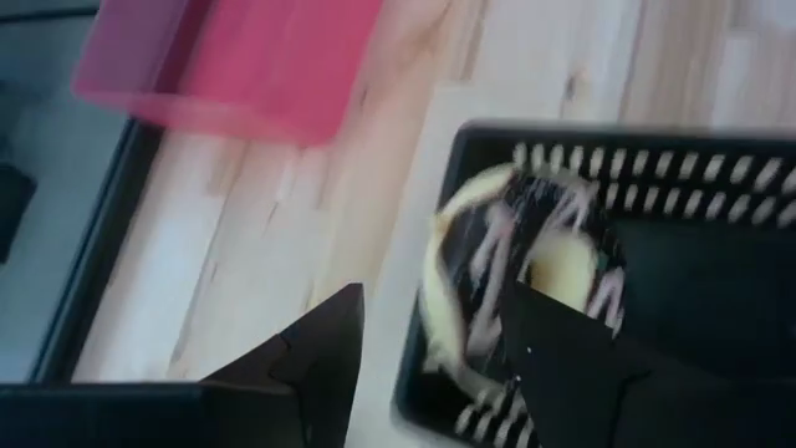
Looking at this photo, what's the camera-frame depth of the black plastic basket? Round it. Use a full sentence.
Relative to the camera, the black plastic basket sits at a depth of 16 cm.
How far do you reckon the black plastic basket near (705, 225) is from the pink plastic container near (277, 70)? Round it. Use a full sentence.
The black plastic basket near (705, 225) and the pink plastic container near (277, 70) are 20 cm apart.
